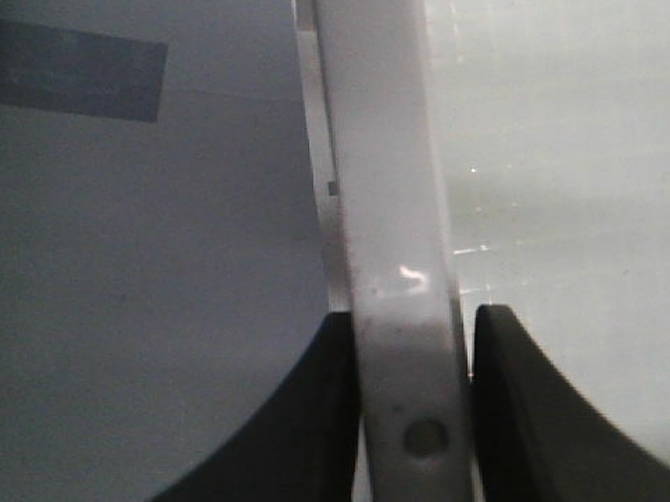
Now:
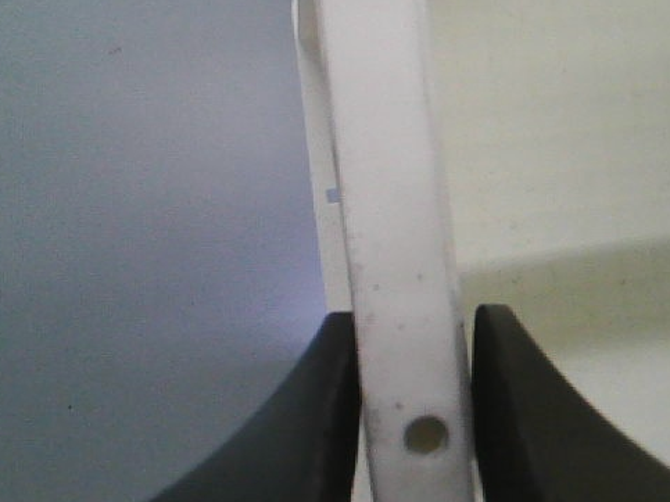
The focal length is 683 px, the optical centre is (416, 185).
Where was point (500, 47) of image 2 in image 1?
[499, 31]
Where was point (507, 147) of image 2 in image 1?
[506, 133]
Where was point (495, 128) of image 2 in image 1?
[495, 114]
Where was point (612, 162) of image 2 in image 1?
[613, 148]
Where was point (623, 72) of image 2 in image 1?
[624, 56]
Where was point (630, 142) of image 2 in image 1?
[631, 126]
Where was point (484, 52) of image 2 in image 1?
[484, 36]
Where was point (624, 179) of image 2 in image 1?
[625, 164]
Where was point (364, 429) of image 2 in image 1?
moved
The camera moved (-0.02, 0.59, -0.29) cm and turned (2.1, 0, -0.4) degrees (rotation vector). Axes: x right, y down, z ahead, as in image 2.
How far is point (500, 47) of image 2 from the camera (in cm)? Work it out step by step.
Same point in image 1: (499, 31)
Lens distortion: small
Corrected for the turn = (499, 31) rotated by (-2.1, 0, 0.4) degrees = (499, 58)
Parallax in y = 58 − 47 = 11 px
Pixels from centre = 58 − 185 = -127 px
Depth = (focal length × move down − pixels from centre × move ahead) ÷ parallax = (683 × 0.59 − (-127) × (-0.29)) ÷ 11 = (402.97 − 36.83) ÷ 11 = 366.14 ÷ 11 = 33.3 cm
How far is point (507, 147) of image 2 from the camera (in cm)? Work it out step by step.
Same point in image 1: (506, 133)
Lens distortion: small
Corrected for the turn = (506, 133) rotated by (-2.1, 0, 0.4) degrees = (506, 159)
Parallax in y = 159 − 147 = 12 px
Pixels from centre = 159 − 185 = -26 px
Depth = (focal length × move down − pixels from centre × move ahead) ÷ parallax = (683 × 0.59 − (-26) × (-0.29)) ÷ 12 = (402.97 − 7.54) ÷ 12 = 395.43 ÷ 12 = 33.0 cm
